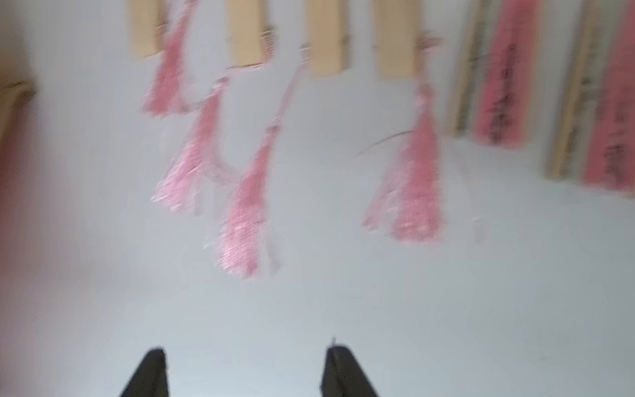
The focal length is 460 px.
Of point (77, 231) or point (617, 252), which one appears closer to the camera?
point (617, 252)

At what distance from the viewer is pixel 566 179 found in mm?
255

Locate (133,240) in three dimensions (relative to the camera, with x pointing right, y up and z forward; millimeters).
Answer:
(-120, -25, 288)

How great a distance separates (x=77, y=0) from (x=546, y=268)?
1.112 feet

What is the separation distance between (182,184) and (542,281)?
199mm

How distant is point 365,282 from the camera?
26.6 centimetres

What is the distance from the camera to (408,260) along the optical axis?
26.3cm

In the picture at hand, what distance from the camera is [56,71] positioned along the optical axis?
0.305 metres

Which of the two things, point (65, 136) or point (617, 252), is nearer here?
point (617, 252)

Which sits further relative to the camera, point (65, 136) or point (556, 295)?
point (65, 136)

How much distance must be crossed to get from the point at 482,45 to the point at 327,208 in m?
0.119

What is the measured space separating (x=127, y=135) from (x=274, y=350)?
0.515ft

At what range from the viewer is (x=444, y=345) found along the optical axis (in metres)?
0.259

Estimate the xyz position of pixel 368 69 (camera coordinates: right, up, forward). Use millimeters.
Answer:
(29, 72, 271)

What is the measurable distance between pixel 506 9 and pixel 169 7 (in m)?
0.209

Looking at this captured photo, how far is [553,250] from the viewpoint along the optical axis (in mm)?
254

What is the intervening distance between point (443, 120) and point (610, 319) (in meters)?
0.112

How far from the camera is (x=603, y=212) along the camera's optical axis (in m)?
0.252

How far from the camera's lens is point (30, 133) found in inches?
12.03

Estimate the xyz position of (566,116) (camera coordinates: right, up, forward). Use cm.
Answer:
(12.4, 4.2, 25.6)

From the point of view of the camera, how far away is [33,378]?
0.965 feet
